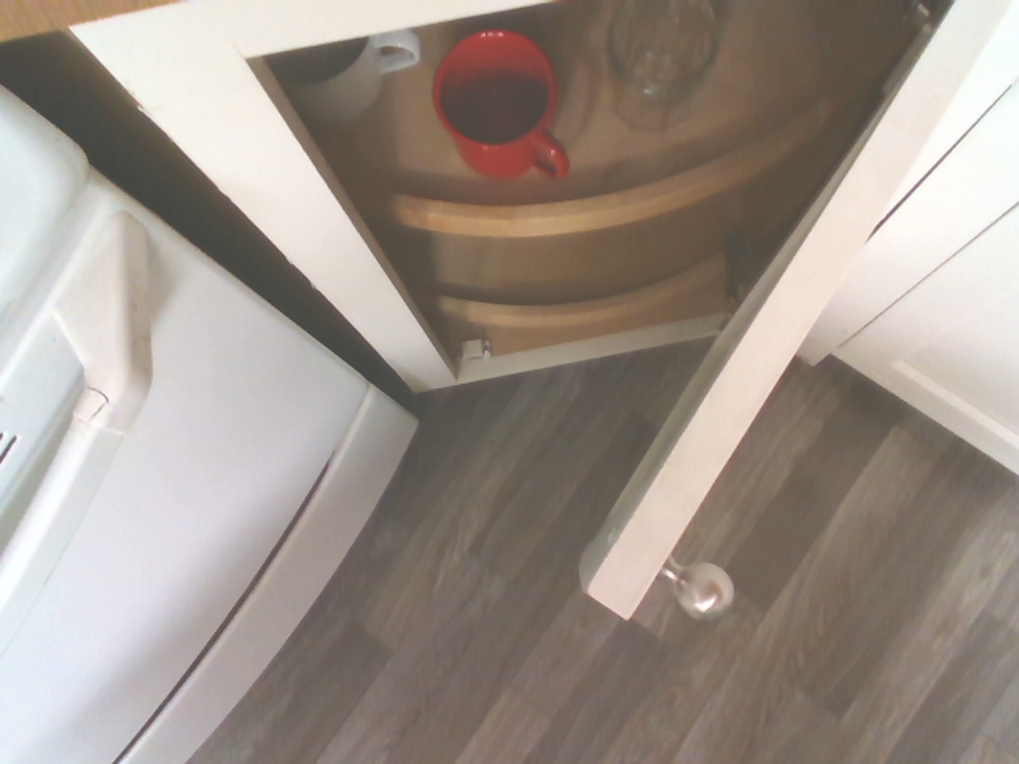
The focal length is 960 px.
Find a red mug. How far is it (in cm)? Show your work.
Position in the image: (494, 88)
Endpoints: (484, 33), (508, 177)
Size in pixels = sqrt((508 - 484)^2 + (177 - 33)^2) = 146 px
True size ≈ 10.9 cm
Depth = focal length * true size / size in pixels = 960 * 10.9 / 146 = 71.7 cm
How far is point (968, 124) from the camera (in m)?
0.61
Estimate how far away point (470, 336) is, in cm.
110.3
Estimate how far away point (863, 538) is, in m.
1.13
